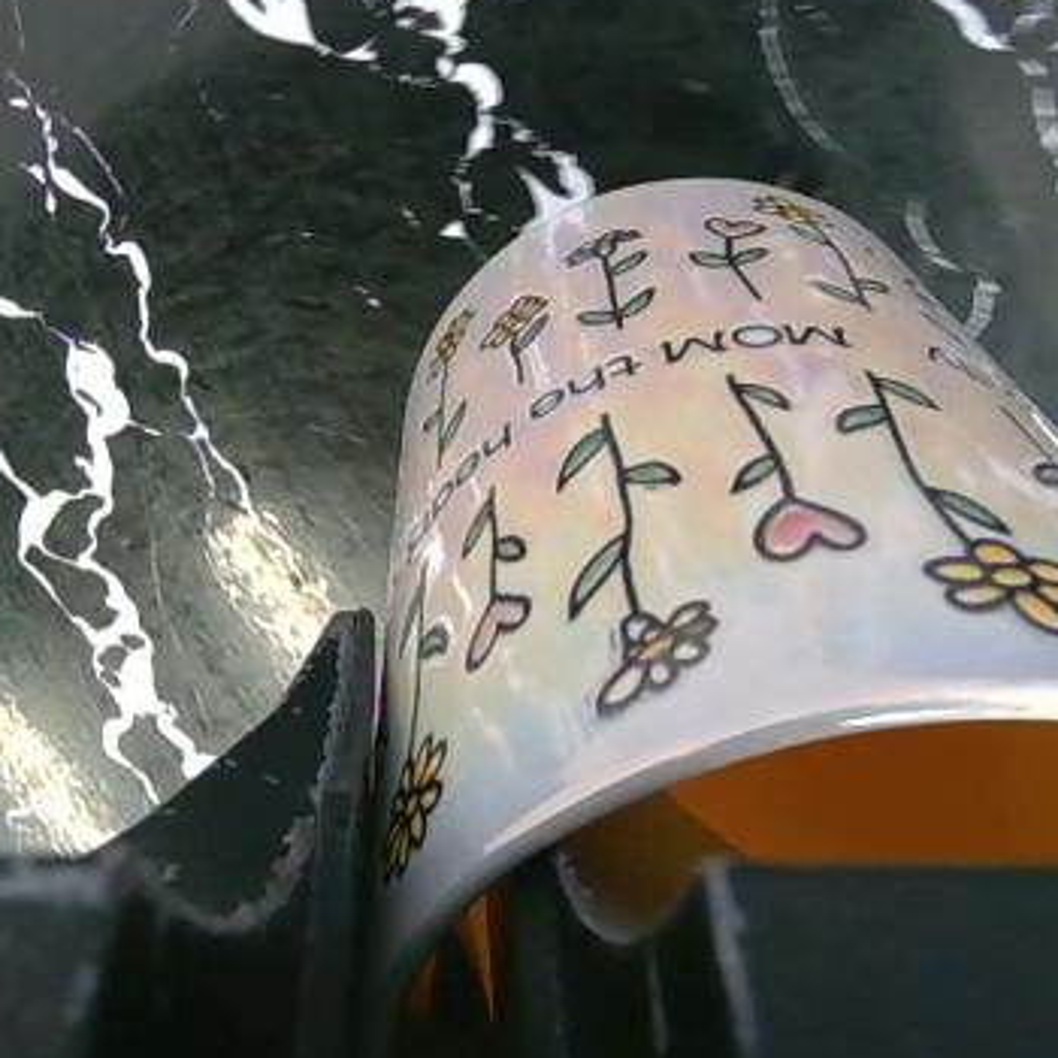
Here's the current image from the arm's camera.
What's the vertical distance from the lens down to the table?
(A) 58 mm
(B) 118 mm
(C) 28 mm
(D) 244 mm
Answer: (D)
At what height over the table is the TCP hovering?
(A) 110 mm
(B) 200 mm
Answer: (A)
